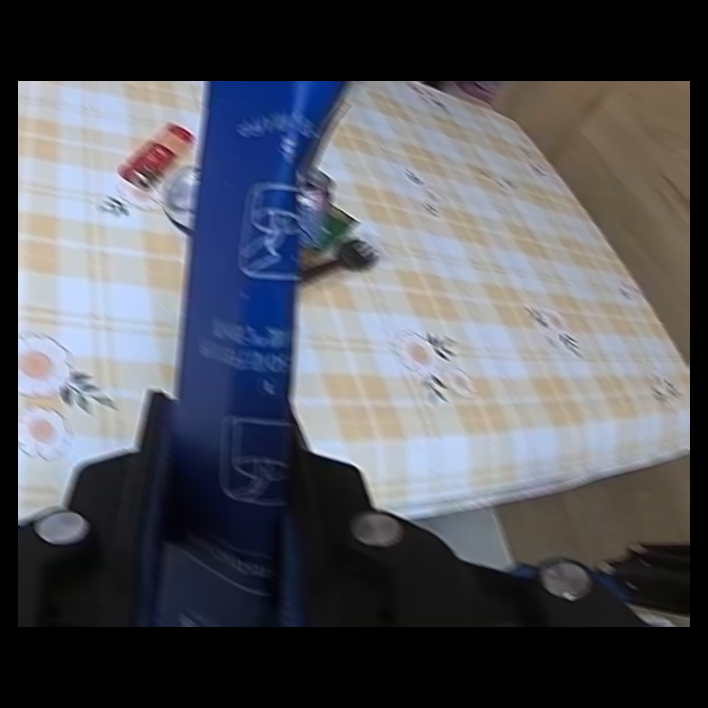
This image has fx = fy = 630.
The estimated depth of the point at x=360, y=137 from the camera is 62.9 centimetres.
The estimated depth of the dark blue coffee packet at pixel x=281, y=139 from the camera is 9.2 centimetres.
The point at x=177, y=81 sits 51.8 centimetres from the camera.
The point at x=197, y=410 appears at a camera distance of 10.1 centimetres.
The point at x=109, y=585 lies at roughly 7.1 centimetres from the camera.
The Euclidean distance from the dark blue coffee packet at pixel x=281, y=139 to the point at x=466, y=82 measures 101.9 centimetres.
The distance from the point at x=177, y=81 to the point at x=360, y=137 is 20.2 centimetres.
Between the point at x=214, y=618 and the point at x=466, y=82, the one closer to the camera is the point at x=214, y=618.
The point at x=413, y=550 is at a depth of 8.0 centimetres.
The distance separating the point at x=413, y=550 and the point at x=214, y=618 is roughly 3.9 centimetres.
